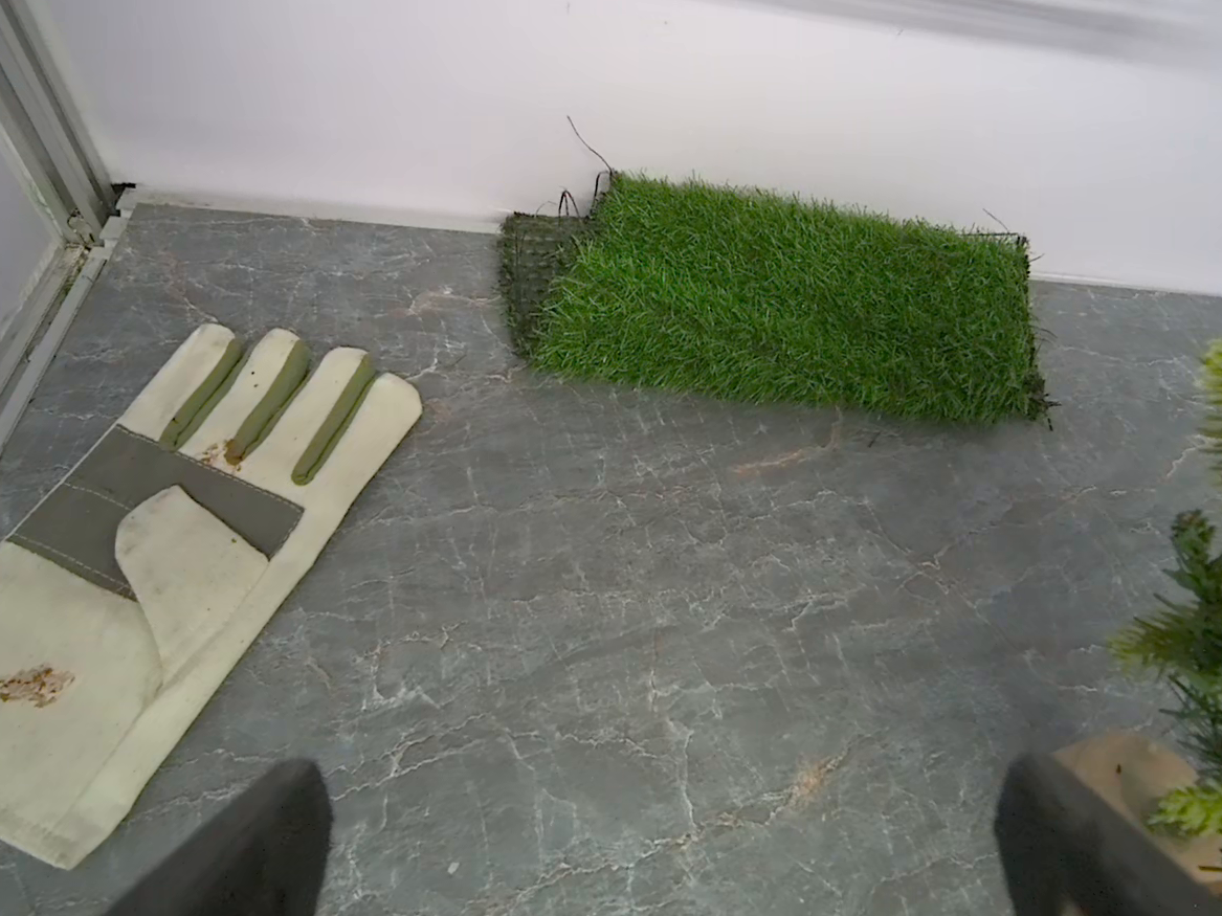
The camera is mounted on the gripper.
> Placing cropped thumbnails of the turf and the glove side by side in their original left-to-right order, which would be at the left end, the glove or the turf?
the glove
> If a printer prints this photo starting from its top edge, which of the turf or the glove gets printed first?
the turf
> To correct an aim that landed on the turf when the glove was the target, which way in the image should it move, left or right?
left
